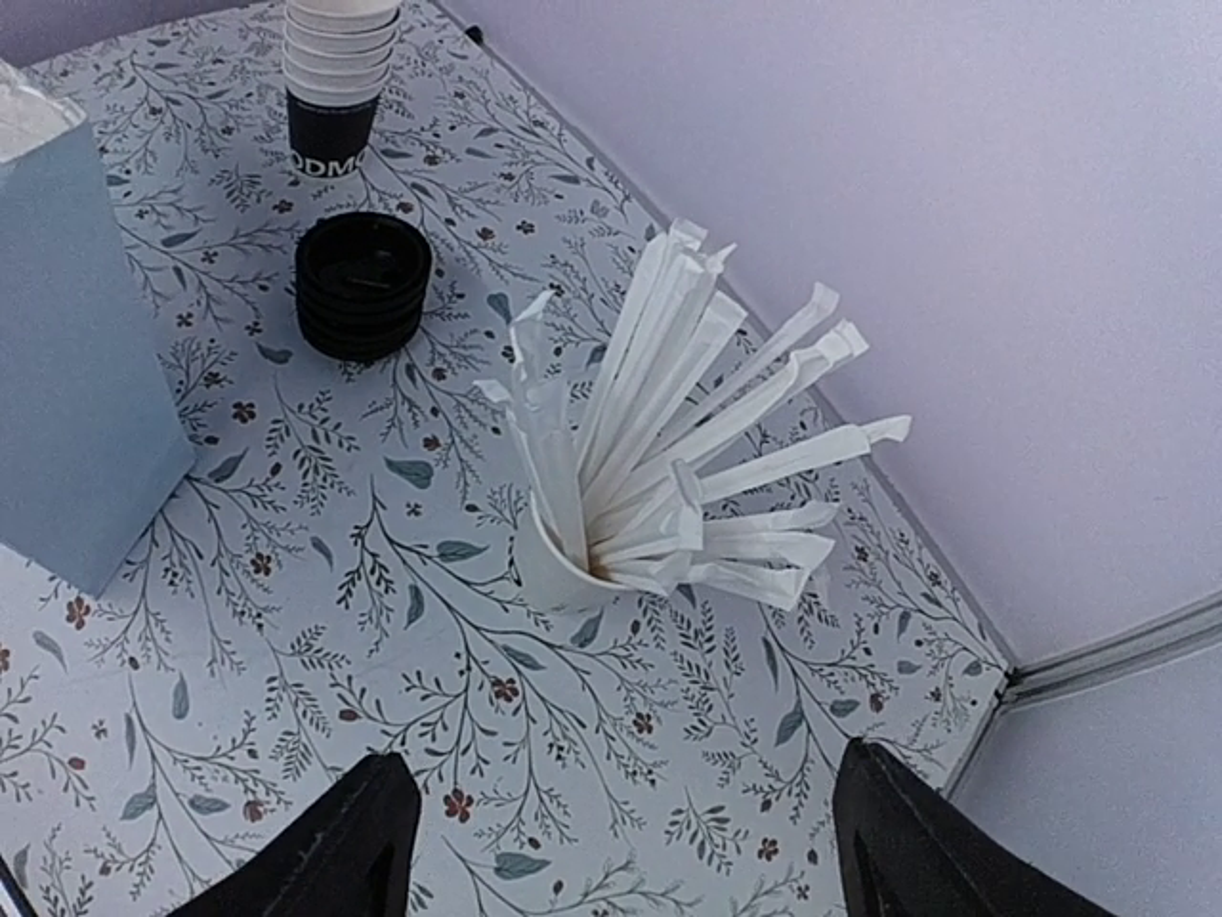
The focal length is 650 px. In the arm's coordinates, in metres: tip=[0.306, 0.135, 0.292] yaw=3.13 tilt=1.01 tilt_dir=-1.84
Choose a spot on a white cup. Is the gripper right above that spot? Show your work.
White cup: pixel (558, 587)
Spot straight below the gripper: (434, 786)
Offset right in the image ≈ 0.049 m
Offset up in the image ≈ 0.104 m
Image right, in the arm's axes = (cos(yaw), sin(yaw)) = (cos(3.13), sin(3.13)) = (-1.000, 0.012)
Image up, in the arm's axes = (-sin(yaw), cos(yaw)) = (-0.012, -1.000)
Move = offset right × image right + offset up × image up = 0.049 × (-1.000, 0.012) + 0.104 × (-0.012, -1.000) = (-0.050, -0.103) m
New position = tip + move = (0.306, 0.135) + (-0.050, -0.103) = (0.256, 0.032) m
Distance to move = √((-0.050)² + (-0.103)²) = 0.114 m
Lined up (within 0.02 m)? 0.114 ≥ 0.02, so no
